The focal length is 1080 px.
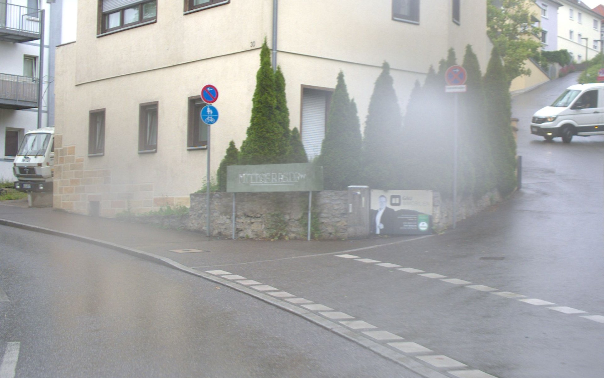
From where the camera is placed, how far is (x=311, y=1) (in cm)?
2410

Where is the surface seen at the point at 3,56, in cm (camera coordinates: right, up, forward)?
(-1115, 480, 4061)

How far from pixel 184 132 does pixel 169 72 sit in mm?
1672

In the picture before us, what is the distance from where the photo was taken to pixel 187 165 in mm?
25779

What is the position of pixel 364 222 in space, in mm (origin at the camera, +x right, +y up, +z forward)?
(1230, -704, 20444)

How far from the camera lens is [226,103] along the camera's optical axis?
24.5 meters

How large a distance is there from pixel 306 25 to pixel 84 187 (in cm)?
922

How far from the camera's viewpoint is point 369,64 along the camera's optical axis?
25.2 metres

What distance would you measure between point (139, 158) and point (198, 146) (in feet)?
9.11

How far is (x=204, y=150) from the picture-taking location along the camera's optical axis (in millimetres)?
25256

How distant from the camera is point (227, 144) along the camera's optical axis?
80.5 feet

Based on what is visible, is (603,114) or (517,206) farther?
(603,114)

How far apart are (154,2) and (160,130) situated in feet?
10.8

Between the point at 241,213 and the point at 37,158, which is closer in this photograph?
the point at 241,213

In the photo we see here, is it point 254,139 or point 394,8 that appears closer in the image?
point 254,139

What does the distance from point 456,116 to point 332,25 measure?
190 inches

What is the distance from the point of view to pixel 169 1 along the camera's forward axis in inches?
1051

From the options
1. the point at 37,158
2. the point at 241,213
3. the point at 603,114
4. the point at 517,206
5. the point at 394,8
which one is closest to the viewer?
the point at 241,213

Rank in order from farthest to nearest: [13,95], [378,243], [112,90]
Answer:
[13,95] > [112,90] > [378,243]

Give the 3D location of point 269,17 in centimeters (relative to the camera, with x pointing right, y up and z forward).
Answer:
(-66, 363, 2347)

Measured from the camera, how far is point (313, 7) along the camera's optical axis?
24136 millimetres

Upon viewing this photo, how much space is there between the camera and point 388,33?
83.8 feet

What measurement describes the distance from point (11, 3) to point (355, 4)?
20.4 meters
